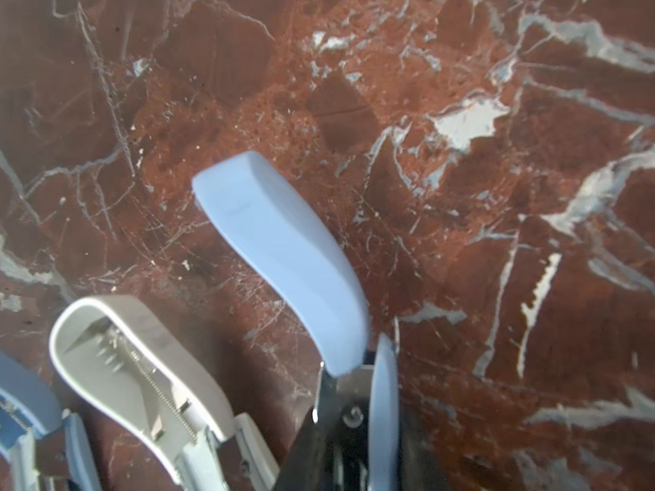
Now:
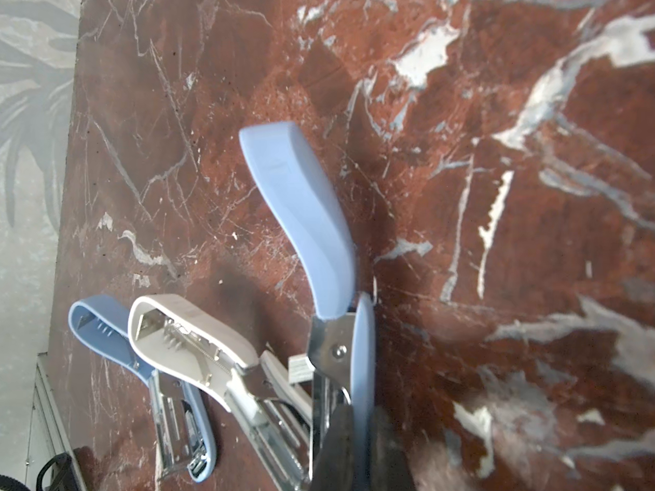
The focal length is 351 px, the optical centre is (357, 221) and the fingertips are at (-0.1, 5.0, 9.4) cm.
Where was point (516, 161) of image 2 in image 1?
[564, 245]
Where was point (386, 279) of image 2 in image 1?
[405, 344]
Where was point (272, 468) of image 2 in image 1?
out of view
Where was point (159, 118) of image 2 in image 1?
[78, 98]
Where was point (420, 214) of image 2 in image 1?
[453, 280]
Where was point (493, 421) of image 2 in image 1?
out of view
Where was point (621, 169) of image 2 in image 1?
out of view
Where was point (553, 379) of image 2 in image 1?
[596, 468]
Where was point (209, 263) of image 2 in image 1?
[138, 294]
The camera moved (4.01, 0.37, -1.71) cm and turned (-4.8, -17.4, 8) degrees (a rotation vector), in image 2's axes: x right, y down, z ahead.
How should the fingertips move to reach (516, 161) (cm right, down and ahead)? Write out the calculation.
Same point in image 1: (564, 245)
Lens distortion: small
Without the rotation = (564, 245) rotated by (4.8, 17.4, -8) degrees = (746, 172)
Shift in x = 746 - 516 = 230 px
Pixels from centre = 746 - 357 = 389 px
Depth = (focal length × move right - pixels from centre × move ahead) / shift = (351 × 4.01 - 389 × (-1.71)) / 230 = (1407.51 - (-665.19)) / 230 = 2072.7 / 230 = 9.0 cm
Right of the camera = (x - centre x) × depth / focal length = (516 - 357) × 9.0 / 351 = 4.1 cm
Down from the camera = (y - centre y) × depth / focal length = (161 - 221) × 9.0 / 351 = -1.5 cm
Offset = (right, down, depth) - fingertips = (4.1, -1.5, 9.0) - (-0.1, 5.0, 9.4) = (4.2, -6.5, -0.4) cm
Would closing now pinch that exact spot? no
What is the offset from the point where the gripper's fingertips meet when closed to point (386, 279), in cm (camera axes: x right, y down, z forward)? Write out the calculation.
Same point in image 1: (405, 344)
Lens distortion: small
Without the rotation = (405, 344) rotated by (4.8, 17.4, -8) degrees = (536, 306)
Shift in x = 536 - 386 = 150 px
Pixels from centre = 536 - 357 = 179 px
Depth = (focal length × move right - pixels from centre × move ahead) / shift = (351 × 4.01 - 179 × (-1.71)) / 150 = (1407.51 - (-306.09)) / 150 = 1713.6 / 150 = 11.4 cm
Right of the camera = (x - centre x) × depth / focal length = (386 - 357) × 11.4 / 351 = 0.9 cm
Down from the camera = (y - centre y) × depth / focal length = (279 - 221) × 11.4 / 351 = 1.9 cm
Offset = (right, down, depth) - fingertips = (0.9, 1.9, 11.4) - (-0.1, 5.0, 9.4) = (1.0, -3.1, 2.0) cm
Would closing now pinch that exact spot? no
